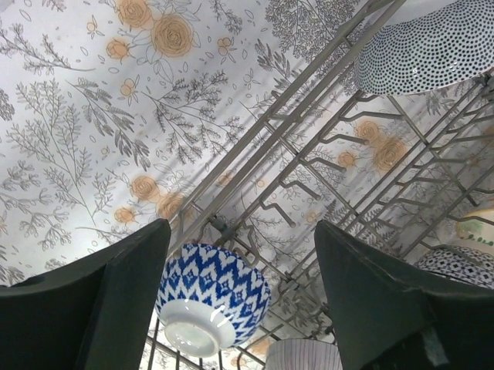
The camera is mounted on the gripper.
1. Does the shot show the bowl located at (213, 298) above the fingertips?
no
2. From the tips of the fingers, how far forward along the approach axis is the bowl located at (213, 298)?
about 6 mm
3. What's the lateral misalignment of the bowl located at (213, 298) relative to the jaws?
left 25 mm
